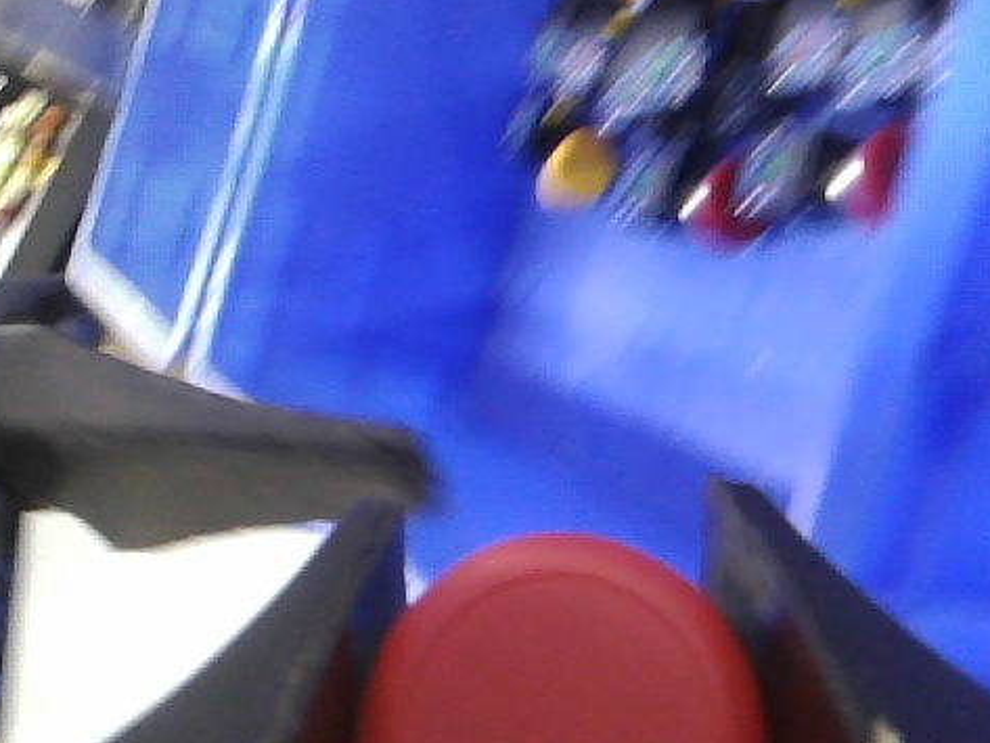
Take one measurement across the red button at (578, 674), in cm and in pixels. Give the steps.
True span ~ 3.1 cm
Endpoints: (373, 674), (752, 674)
Apparent span = 752 - 373 = 379 px
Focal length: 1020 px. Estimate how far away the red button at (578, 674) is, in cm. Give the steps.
Distance from the camera = focal length * true span / apparent span = 1020 * 3.1 / 379 = 8.3 cm
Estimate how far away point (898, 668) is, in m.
0.078
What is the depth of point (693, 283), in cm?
45.1
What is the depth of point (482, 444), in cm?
55.9
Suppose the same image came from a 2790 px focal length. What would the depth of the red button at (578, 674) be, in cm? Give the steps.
Distance from the camera = focal length * true span / apparent span = 2790 * 3.1 / 379 = 22.8 cm
